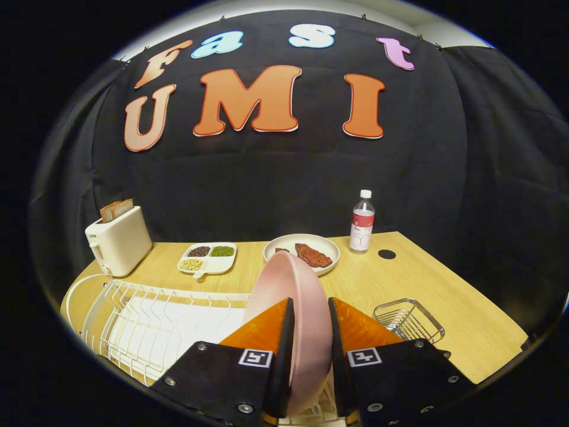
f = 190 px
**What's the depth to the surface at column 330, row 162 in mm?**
618

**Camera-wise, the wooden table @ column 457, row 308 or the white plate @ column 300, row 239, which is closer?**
wooden table

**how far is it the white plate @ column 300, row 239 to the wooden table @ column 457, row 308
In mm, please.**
474

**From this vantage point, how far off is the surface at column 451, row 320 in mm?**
197

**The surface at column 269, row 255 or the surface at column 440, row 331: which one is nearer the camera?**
surface at column 440, row 331

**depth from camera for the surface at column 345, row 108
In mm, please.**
556

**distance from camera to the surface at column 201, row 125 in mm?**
558

